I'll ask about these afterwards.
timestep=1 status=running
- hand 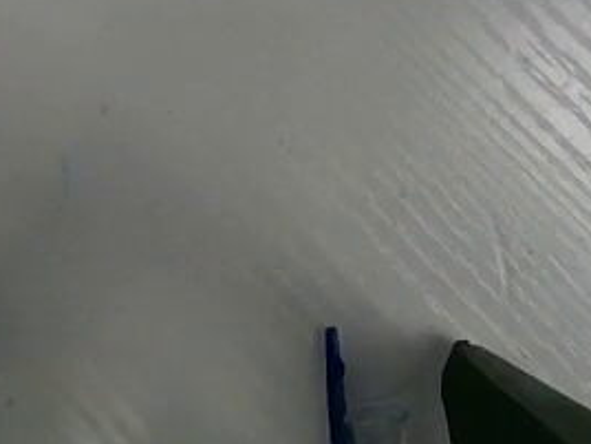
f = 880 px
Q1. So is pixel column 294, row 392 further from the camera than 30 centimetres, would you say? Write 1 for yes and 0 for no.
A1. 0

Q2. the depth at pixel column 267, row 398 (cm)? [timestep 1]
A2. Along the camera's viewing axis, pixel column 267, row 398 is 15.1 centimetres out.

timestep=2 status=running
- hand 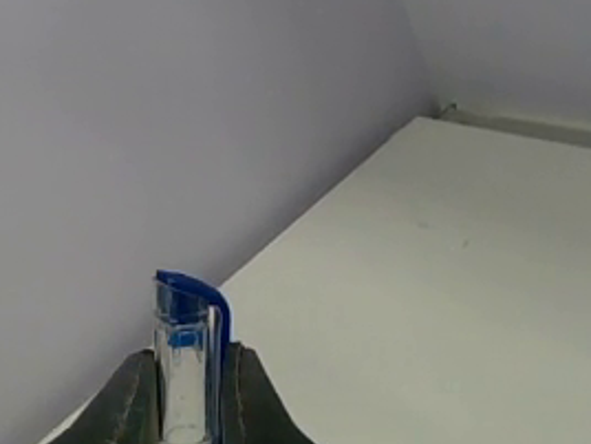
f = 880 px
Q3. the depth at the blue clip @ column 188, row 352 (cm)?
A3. Relative to the camera, the blue clip @ column 188, row 352 sits at a depth of 14.1 centimetres.

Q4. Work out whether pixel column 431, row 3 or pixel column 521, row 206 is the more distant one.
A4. Of pixel column 431, row 3 and pixel column 521, row 206, the one sitting further away is pixel column 431, row 3.

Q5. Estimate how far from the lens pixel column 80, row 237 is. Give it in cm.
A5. The scene depth at pixel column 80, row 237 is 72.4 centimetres.

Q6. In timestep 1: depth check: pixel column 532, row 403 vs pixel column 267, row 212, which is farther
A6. Of pixel column 532, row 403 and pixel column 267, row 212, the one farther from the camera is pixel column 267, row 212.

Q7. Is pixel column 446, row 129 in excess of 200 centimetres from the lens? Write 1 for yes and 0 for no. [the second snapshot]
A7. 0

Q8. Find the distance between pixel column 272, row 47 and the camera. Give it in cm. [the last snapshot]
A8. From the lens, pixel column 272, row 47 is about 79.5 centimetres away.

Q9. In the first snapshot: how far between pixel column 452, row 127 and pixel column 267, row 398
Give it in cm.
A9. The actual distance between pixel column 452, row 127 and pixel column 267, row 398 is close to 5.6 centimetres.

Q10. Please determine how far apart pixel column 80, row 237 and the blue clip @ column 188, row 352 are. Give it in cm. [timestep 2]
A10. The estimated distance from the blue clip @ column 188, row 352 to pixel column 80, row 237 is 60.6 centimetres.

